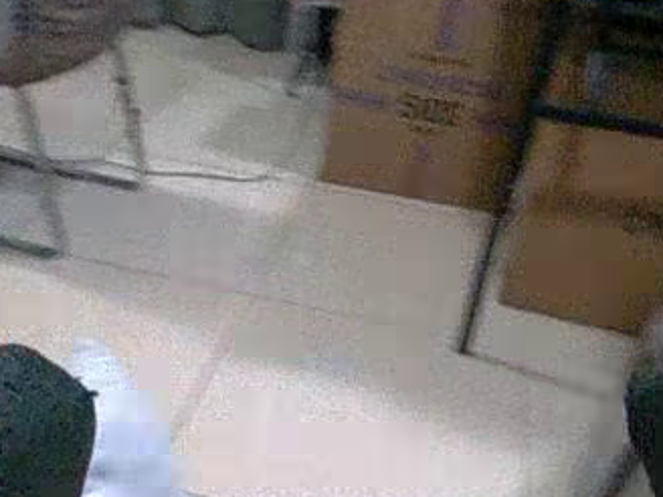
Q1. Between the point at x=5, y=495 and the point at x=116, y=479, which is at greater depth?
A1. the point at x=116, y=479

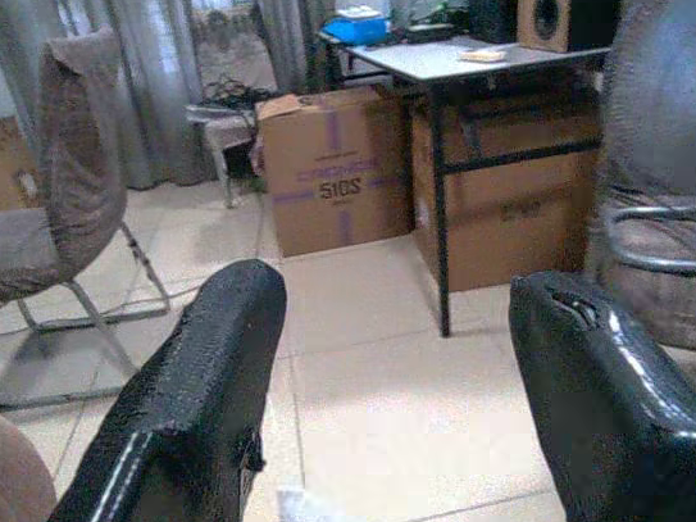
Q2. Between the point at x=541, y=429 and the point at x=560, y=49, which is at greater depth?
A2. the point at x=560, y=49

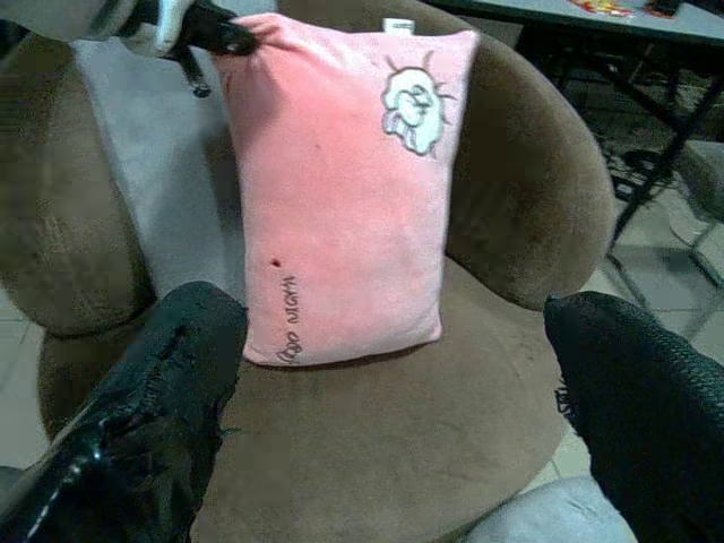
Q3. Between the point at x=582, y=300 and the point at x=408, y=514, which is at greater depth?
A3. the point at x=408, y=514

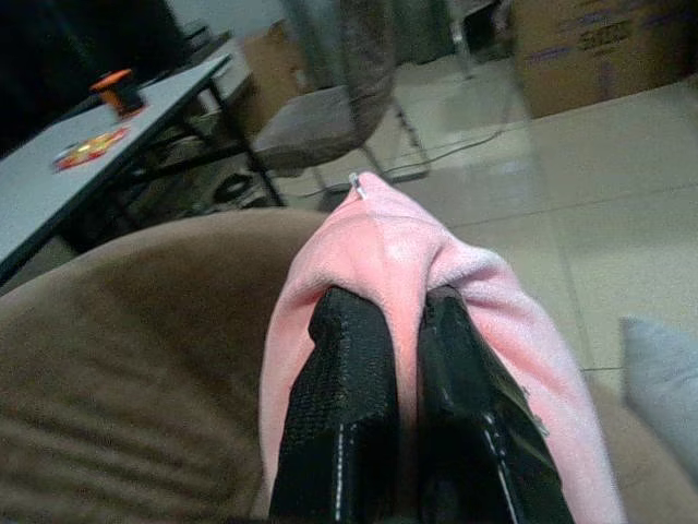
Q4. Between the point at x=52, y=452 and the point at x=115, y=102, which is at greater depth?
A4. the point at x=115, y=102

